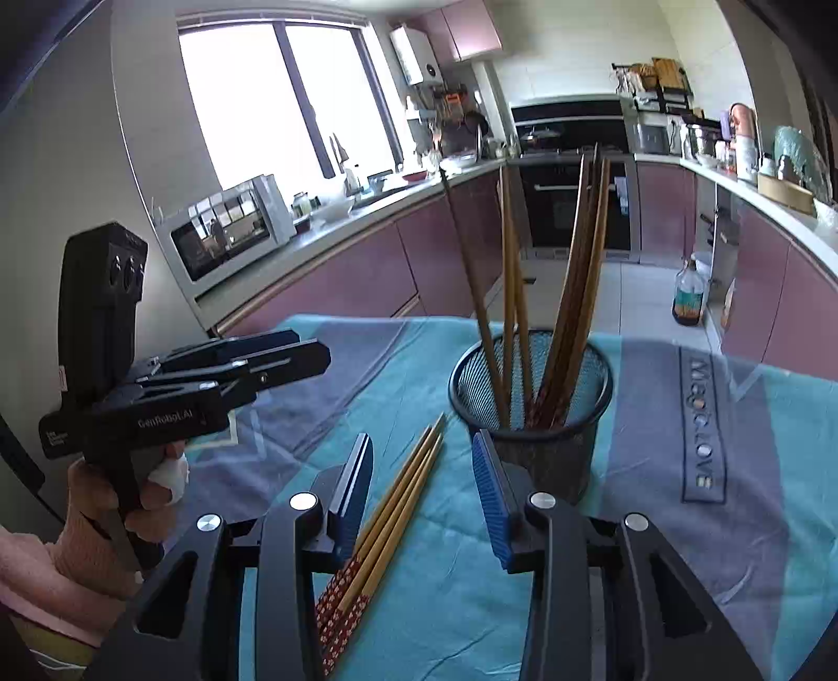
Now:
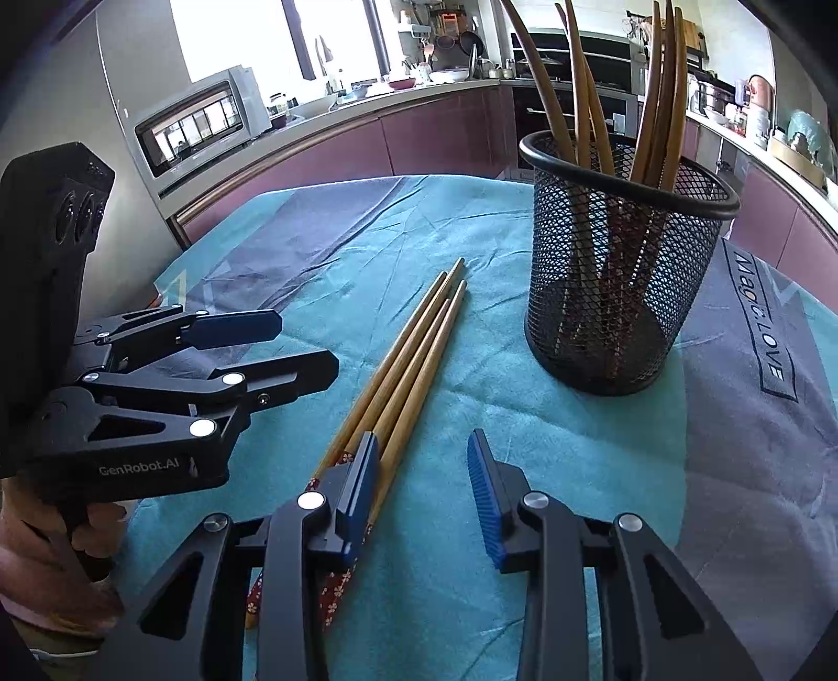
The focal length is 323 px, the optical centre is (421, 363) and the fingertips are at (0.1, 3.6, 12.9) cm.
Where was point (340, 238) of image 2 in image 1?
[357, 385]
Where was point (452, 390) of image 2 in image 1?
[426, 518]
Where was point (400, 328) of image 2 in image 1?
[397, 471]
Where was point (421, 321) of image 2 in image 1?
[411, 466]
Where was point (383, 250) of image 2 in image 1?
[388, 400]
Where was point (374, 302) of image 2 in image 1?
[380, 449]
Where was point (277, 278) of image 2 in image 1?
[310, 419]
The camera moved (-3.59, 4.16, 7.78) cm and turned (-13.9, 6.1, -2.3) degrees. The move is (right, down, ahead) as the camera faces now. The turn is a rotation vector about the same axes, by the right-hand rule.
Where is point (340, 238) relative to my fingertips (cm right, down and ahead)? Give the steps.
Same point in image 1: (357, 385)
Lens distortion: too large to triangulate
Estimated depth ≈ 24.3 cm
Right of the camera ≈ -6.6 cm
Down from the camera ≈ -10.1 cm
From the fingertips = (right, down, depth) - fingertips = (-6.6, -10.1, 24.3) - (0.1, 3.6, 12.9) = (-6.7, -13.7, 11.4) cm
Between the fingers? no
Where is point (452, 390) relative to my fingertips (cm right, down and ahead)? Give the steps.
Same point in image 1: (426, 518)
Lens distortion: small
Without the rotation = (426, 518) rotated by (13.9, -6.1, 2.3) degrees = (388, 430)
Disparity in x = 388 - 452 = -64 px
Pixels from centre = 388 - 421 = -33 px
Depth = (focal length × move right - pixels from centre × move ahead) / disparity = (323 × (-3.59) - (-33) × 7.78) / (-64) = (-1159.57 - (-256.74)) / (-64) = -902.83 / (-64) = 14.1 cm
Right of the camera = (x - centre x) × depth / focal length = (452 - 421) × 14.1 / 323 = 1.4 cm
Down from the camera = (y - centre y) × depth / focal length = (390 - 363) × 14.1 / 323 = 1.2 cm
From the fingertips = (right, down, depth) - fingertips = (1.4, 1.2, 14.1) - (0.1, 3.6, 12.9) = (1.3, -2.4, 1.2) cm
Between the fingers? no
